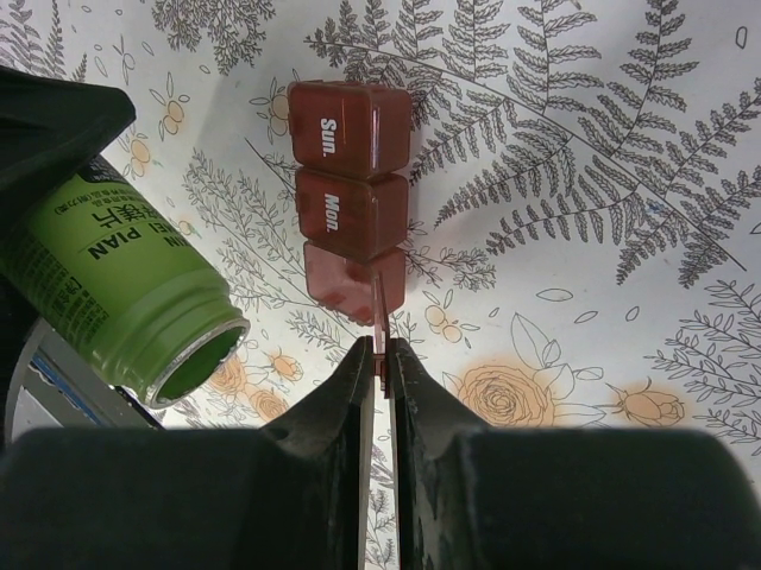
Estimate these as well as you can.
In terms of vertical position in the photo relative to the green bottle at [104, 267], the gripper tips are further down.
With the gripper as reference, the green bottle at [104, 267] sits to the left.
